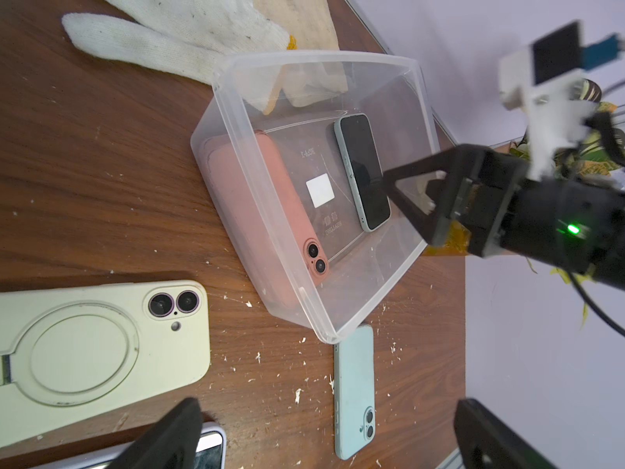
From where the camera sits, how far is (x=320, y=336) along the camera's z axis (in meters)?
0.193

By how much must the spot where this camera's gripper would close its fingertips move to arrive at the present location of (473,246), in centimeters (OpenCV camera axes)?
(11.1, -4.8, 9.1)

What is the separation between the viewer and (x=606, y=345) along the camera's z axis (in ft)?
1.636

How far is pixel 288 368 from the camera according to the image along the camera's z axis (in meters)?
0.274

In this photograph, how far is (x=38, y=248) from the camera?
0.164 meters

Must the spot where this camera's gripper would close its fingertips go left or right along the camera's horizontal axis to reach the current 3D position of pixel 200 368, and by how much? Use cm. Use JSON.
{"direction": "left", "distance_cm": 9.2}

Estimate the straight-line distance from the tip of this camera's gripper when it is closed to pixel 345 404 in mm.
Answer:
266

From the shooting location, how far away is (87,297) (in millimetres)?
167

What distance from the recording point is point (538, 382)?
1.853 feet

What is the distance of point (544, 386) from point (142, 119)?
0.847 meters

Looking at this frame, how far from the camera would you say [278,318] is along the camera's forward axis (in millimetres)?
271

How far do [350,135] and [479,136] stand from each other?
1.622 ft

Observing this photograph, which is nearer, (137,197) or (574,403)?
(137,197)

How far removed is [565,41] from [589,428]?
71.6cm

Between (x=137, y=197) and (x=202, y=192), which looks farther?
(x=202, y=192)

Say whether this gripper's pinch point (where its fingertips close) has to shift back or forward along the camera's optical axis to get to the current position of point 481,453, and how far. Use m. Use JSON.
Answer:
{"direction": "back", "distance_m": 0.019}

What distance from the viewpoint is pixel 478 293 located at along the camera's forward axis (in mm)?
682

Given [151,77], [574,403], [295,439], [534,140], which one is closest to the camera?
[534,140]

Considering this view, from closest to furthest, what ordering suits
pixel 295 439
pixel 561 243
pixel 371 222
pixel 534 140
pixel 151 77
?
pixel 561 243 < pixel 534 140 < pixel 151 77 < pixel 295 439 < pixel 371 222

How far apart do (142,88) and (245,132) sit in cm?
10.8

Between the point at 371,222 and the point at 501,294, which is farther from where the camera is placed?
the point at 501,294

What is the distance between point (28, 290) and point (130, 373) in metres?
0.073

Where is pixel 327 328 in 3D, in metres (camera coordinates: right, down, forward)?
(0.012, 0.065, 0.188)

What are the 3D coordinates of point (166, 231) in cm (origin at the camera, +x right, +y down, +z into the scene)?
(-11.3, -0.1, 21.1)

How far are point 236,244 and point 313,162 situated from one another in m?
0.147

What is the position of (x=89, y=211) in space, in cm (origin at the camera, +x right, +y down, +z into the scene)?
(-14.7, -1.4, 18.2)

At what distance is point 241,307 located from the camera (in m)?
0.245
